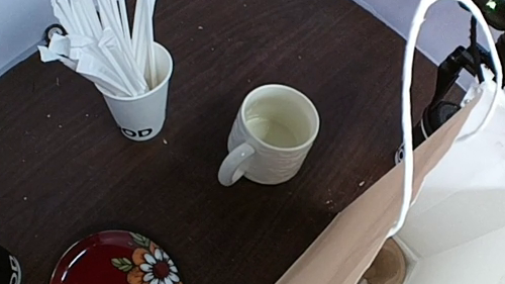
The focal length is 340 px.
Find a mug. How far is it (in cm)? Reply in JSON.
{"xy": [275, 130], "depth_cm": 45.0}
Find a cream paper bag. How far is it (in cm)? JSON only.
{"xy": [479, 232], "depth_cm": 27.6}
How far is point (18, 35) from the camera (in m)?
0.428
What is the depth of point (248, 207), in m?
0.417
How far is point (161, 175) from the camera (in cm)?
41.1
